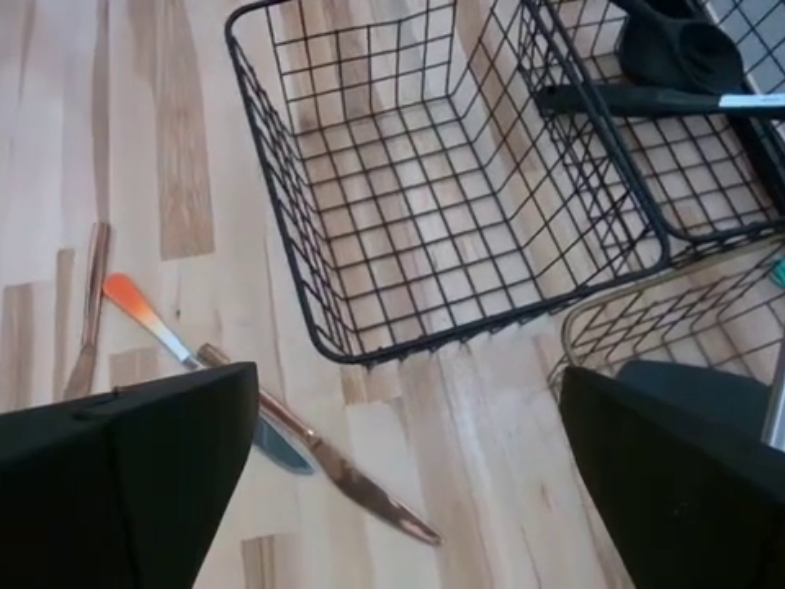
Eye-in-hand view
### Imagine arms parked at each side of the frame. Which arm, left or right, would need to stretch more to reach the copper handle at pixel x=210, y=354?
Right.

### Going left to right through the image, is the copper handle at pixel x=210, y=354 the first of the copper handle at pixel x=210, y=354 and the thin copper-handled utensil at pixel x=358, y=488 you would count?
Yes.

